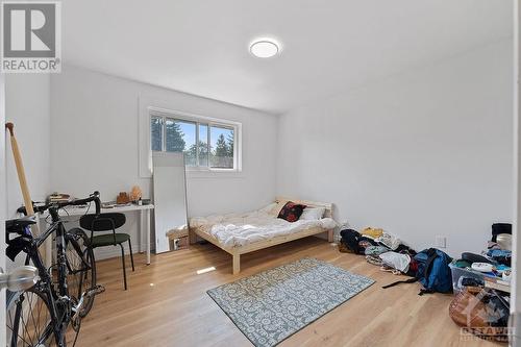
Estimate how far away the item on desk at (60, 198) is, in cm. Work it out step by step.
Edge pixels: (46, 198), (73, 198)
Physical span ≈ 29.8 cm
Span in pixels = 73 − 46 = 27 px
Focal length ≈ 220 px
Distance from the camera = focal length × physical span ÷ span in pixels = 220 × 29.8 ÷ 27 = 242.8 cm
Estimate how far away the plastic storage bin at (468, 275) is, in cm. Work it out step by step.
Edge pixels: (451, 277), (484, 277)
Physical span ≈ 30.0 cm
Span in pixels = 484 − 451 = 33 px
Distance from the camera = focal length × physical span ÷ span in pixels = 220 × 30.0 ÷ 33 = 200.0 cm
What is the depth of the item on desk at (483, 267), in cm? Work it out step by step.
Edge pixels: (470, 266), (494, 268)
Physical span ≈ 20.7 cm
Span in pixels = √((494 − 470)² + (268 − 266)²) = 24 px
Distance from the camera = focal length × physical span ÷ span in pixels = 220 × 20.7 ÷ 24 = 189.8 cm
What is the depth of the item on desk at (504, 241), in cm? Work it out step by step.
Edge pixels: (504, 233), (504, 249)
Physical span ≈ 12.4 cm
Span in pixels = 249 − 233 = 16 px
Distance from the camera = focal length × physical span ÷ span in pixels = 220 × 12.4 ÷ 16 = 170.5 cm
